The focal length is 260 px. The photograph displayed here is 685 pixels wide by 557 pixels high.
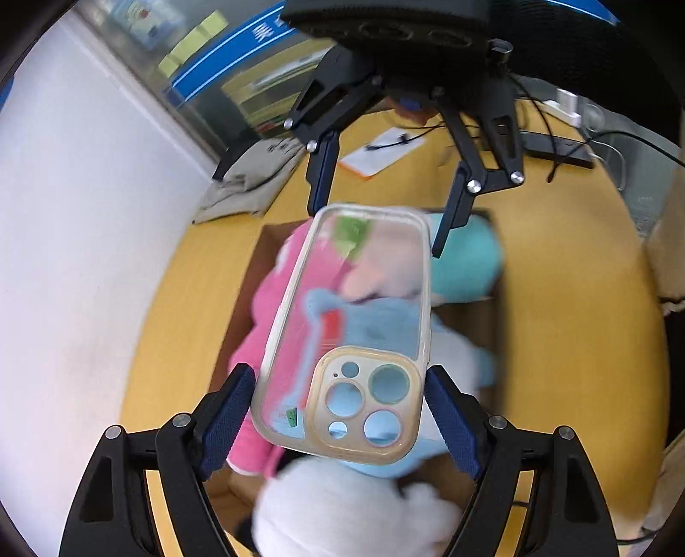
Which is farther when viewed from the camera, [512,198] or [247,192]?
[247,192]

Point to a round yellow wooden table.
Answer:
(578, 326)

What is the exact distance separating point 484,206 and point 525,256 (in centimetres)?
10.6

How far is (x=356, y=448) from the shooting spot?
100 millimetres

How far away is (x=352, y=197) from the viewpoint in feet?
1.532

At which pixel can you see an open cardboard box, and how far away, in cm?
(484, 317), 27.6 cm

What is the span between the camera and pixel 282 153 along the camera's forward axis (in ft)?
1.999

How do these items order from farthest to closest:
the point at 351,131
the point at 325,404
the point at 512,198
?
the point at 351,131 → the point at 512,198 → the point at 325,404

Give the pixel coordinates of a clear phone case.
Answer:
(351,334)

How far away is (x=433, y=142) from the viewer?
0.457 meters

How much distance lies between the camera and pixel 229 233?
0.584 m

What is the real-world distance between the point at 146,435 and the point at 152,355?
0.612 meters

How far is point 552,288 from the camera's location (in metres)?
0.249

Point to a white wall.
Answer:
(77, 257)

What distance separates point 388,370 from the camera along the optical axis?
113mm

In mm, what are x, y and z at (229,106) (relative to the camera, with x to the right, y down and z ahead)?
(-347, -593, 627)

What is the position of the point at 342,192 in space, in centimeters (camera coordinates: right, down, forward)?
(0.7, -19.6, 48.6)

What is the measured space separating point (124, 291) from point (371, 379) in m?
0.696

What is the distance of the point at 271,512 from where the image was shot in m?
0.169

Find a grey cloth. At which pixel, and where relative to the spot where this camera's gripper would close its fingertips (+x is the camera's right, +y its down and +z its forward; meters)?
(244, 180), offset (-0.229, -0.310, 0.443)

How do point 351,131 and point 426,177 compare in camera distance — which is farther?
point 351,131

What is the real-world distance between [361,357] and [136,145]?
0.831 metres
